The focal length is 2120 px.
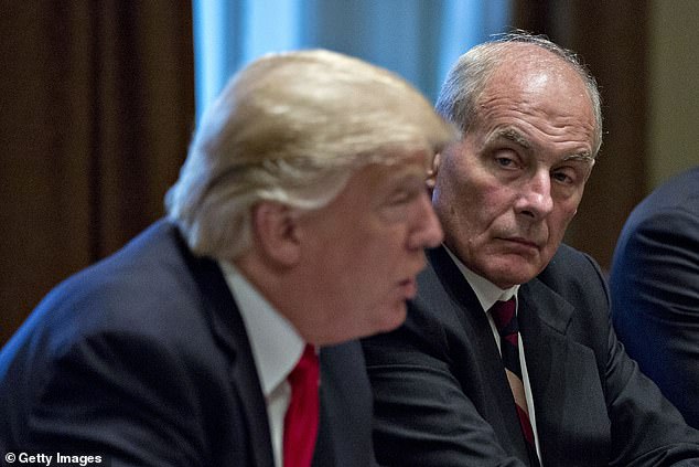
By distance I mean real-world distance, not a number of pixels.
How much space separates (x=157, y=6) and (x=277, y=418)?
3.69 metres

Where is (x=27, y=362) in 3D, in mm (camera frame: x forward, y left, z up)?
(2914, 443, -177)

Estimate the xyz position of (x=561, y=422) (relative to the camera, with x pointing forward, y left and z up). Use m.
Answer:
(4.55, -0.46, -0.40)

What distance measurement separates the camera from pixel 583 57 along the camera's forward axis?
8500 mm

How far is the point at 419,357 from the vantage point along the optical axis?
4180mm

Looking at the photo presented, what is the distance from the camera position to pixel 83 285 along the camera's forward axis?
9.64 ft

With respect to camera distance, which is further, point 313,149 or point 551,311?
point 551,311

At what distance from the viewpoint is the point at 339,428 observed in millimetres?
3391

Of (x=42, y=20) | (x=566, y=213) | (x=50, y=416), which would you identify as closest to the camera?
(x=50, y=416)

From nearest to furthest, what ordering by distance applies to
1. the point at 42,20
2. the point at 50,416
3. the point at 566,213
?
the point at 50,416 < the point at 566,213 < the point at 42,20

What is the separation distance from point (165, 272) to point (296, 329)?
218 millimetres

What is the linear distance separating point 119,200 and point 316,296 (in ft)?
12.5

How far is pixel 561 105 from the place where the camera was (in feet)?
14.5

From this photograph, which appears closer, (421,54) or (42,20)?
(42,20)

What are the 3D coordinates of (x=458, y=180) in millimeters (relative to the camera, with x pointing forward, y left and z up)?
(4418, -226, 110)

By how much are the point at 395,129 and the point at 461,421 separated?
4.18 ft

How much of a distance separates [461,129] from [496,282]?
330 mm

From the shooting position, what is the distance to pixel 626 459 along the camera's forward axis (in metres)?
4.82

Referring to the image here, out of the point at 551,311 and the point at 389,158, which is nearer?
the point at 389,158

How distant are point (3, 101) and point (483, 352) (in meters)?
2.50

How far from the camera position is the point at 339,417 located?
3412 millimetres

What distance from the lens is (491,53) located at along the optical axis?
14.8ft

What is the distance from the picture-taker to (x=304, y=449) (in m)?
3.20
